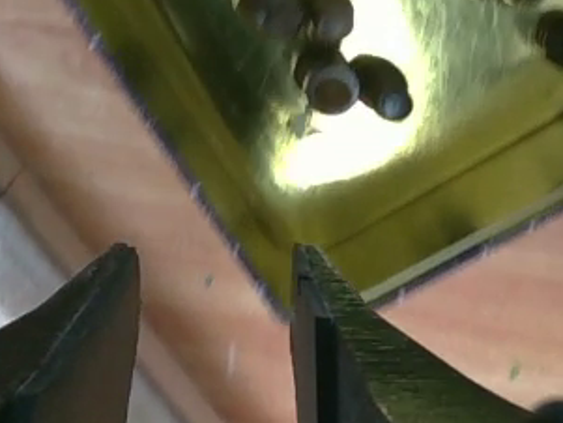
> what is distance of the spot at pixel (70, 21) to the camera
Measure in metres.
0.221
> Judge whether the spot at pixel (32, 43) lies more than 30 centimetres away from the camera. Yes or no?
no
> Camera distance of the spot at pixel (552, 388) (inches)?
10.6
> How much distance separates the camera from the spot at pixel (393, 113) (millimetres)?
204
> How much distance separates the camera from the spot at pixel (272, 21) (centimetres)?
18.4
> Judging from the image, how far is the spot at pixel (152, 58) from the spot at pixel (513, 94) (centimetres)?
10.3
